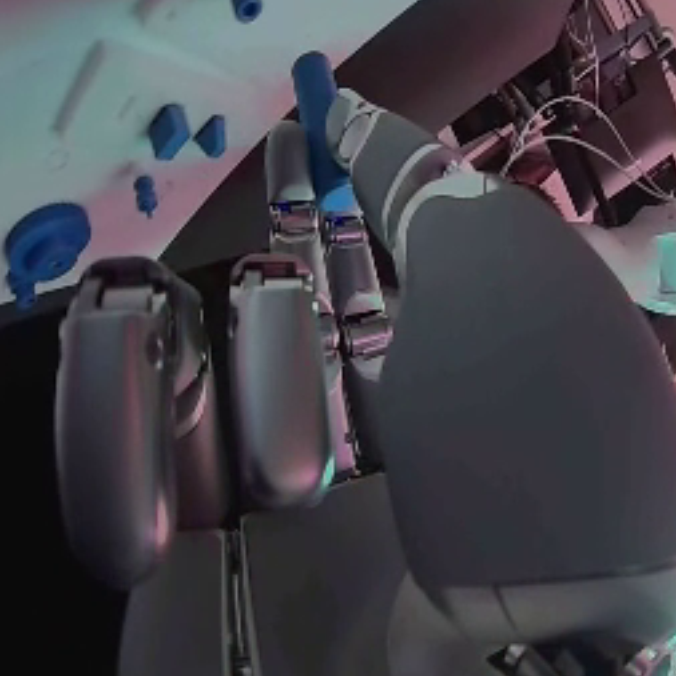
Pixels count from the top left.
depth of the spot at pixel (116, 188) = 220 mm.
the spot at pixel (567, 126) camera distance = 589 mm.
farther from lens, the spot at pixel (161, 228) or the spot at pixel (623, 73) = The spot at pixel (623, 73).
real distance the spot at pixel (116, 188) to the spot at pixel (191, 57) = 102 mm.
